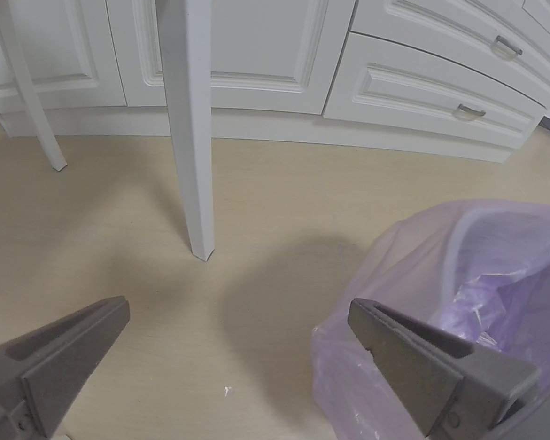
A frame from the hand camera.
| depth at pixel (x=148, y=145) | 46.1cm |
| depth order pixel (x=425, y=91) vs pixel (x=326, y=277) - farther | pixel (x=425, y=91) |
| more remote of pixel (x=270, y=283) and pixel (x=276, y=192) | pixel (x=276, y=192) |
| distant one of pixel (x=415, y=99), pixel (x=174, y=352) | pixel (x=415, y=99) |
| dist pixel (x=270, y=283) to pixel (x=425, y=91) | 50.1cm |
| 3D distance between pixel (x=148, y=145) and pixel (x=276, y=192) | 29.5cm |
